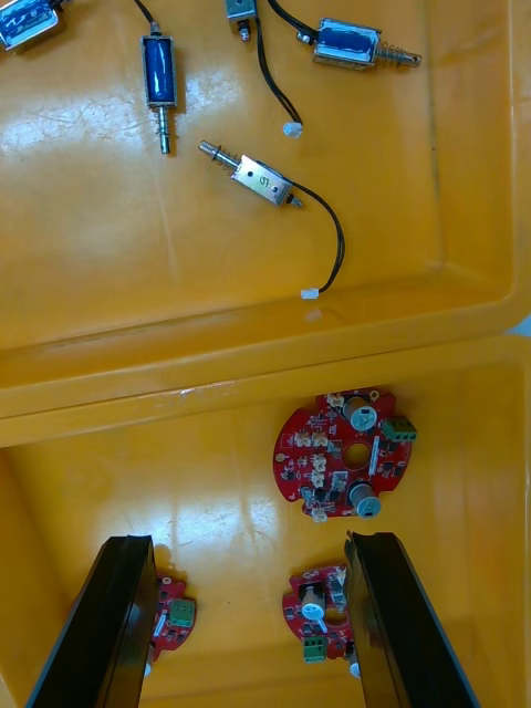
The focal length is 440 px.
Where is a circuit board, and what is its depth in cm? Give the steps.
Pixel: (314, 458)
Edge pixels: (274, 466), (410, 442)
Span in the image = √((410 − 274)² + (466 − 442)²) = 138 px
True span ≈ 8.9 cm
Distance = focal length × true span / span in the image = 440 × 8.9 / 138 = 28.4 cm
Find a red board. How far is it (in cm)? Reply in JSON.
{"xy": [163, 637], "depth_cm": 32.7}
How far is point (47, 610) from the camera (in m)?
0.306
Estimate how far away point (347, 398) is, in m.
0.261
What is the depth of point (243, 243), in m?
0.249
